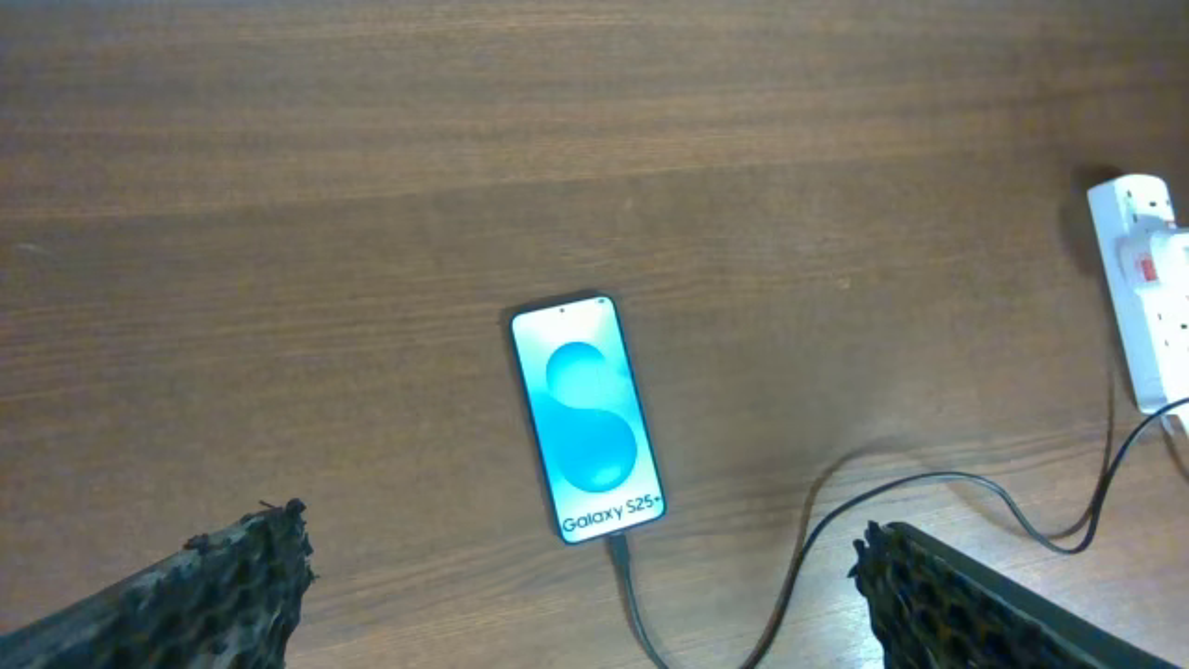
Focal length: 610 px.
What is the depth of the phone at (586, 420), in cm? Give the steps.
Actual span ~ 15.7 cm
Opposite edges: (557, 303), (615, 530)
Span in pixels = sqrt((615 - 557)**2 + (530 - 303)**2) = 234 px
Depth = focal length * actual span / span in pixels = 610 * 15.7 / 234 = 40.9 cm
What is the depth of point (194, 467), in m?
0.363
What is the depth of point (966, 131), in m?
0.522
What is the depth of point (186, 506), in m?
0.359
